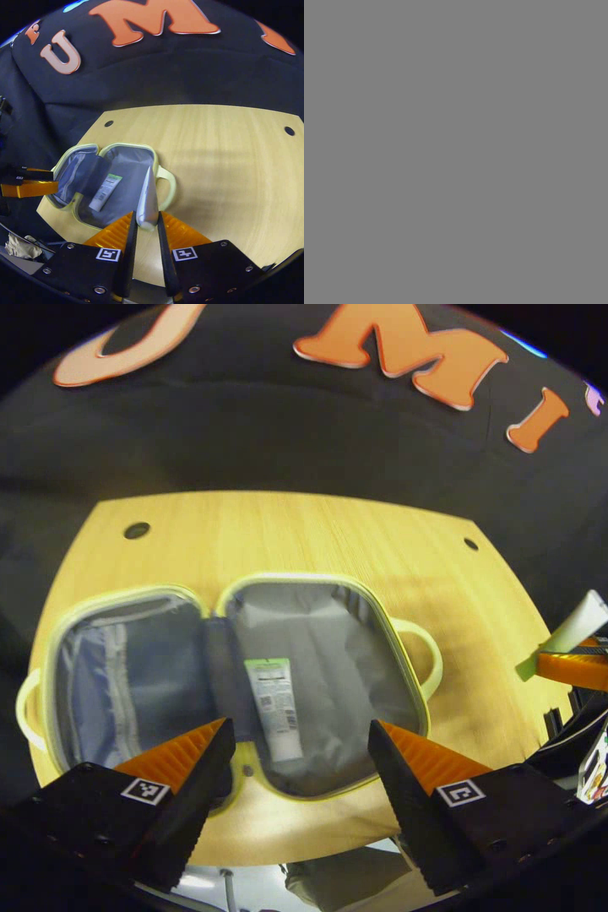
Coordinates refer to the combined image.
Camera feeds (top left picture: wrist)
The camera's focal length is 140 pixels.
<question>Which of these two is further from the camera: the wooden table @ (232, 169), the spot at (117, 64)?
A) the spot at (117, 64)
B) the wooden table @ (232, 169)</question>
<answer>A</answer>
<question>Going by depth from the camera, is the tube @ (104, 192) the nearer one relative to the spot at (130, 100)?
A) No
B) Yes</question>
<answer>B</answer>
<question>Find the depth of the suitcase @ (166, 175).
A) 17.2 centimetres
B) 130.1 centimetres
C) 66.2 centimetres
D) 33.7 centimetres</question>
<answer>D</answer>
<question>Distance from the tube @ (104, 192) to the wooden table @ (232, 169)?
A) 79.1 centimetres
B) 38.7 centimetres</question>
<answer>B</answer>
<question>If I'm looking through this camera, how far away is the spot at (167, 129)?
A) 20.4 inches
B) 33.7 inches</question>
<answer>A</answer>
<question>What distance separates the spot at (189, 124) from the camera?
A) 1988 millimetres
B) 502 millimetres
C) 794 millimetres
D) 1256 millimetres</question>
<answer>B</answer>
